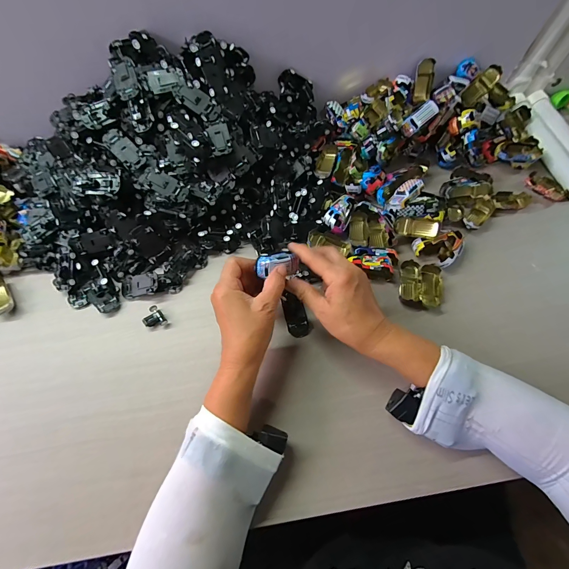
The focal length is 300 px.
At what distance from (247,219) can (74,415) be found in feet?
1.092

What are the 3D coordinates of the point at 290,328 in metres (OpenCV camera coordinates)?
(0.008, 0.058, 0.398)

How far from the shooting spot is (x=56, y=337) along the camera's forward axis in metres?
0.397

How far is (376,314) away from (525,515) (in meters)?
0.374

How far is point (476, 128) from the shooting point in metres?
0.472

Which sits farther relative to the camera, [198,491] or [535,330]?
[535,330]

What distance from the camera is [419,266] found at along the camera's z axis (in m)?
0.428

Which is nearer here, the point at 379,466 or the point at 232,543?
the point at 232,543

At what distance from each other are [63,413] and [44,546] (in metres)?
0.122

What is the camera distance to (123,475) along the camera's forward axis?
328 millimetres

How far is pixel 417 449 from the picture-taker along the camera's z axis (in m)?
0.333

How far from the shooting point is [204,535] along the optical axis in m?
0.254

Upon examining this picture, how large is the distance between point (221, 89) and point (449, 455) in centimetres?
54.0

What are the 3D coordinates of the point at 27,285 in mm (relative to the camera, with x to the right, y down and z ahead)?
(-371, 1, 431)

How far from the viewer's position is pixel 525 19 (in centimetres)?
47.4

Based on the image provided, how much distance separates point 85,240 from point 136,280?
94 millimetres

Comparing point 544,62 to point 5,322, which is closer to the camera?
point 5,322

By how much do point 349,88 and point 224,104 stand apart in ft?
0.784

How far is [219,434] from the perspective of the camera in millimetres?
278

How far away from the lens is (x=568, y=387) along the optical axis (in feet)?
1.200

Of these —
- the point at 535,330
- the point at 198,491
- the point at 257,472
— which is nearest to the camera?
the point at 198,491

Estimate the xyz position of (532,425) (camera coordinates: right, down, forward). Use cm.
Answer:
(23.6, 13.4, 28.3)

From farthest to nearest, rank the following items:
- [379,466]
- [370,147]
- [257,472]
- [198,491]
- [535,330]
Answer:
[370,147], [535,330], [379,466], [257,472], [198,491]
